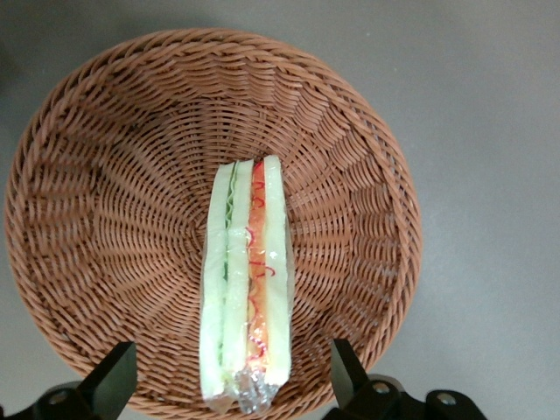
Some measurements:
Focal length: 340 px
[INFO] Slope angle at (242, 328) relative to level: 43°
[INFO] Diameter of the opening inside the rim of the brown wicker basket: 26.8cm
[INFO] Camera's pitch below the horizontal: 78°
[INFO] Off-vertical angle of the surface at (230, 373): 75°
